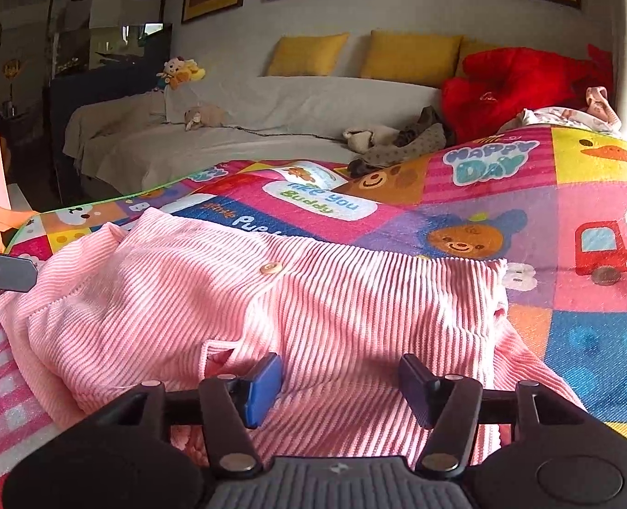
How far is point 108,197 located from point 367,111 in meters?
1.283

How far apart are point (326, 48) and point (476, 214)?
4.509ft

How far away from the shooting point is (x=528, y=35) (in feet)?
2.962

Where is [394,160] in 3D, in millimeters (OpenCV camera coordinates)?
(203, -243, 841)

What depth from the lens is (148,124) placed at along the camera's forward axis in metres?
1.865

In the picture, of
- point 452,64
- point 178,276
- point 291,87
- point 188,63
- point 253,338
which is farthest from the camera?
point 188,63

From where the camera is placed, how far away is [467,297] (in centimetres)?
15.7

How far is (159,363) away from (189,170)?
0.957 meters

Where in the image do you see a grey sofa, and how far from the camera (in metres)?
(252, 117), 1.559 metres

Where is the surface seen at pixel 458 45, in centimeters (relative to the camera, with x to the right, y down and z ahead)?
(53.5, -82.5, 106.4)

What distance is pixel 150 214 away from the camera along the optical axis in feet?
0.765

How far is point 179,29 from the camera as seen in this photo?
80.54 inches

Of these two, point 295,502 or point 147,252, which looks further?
point 147,252

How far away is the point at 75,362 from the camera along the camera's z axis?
0.128m

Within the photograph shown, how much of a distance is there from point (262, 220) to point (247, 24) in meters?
1.917

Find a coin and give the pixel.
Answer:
[606,275]

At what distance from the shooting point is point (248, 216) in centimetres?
36.7

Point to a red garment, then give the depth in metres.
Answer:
(514, 84), 0.747 metres

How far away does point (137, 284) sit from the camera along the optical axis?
0.537 ft

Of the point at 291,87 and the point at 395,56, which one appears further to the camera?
the point at 291,87
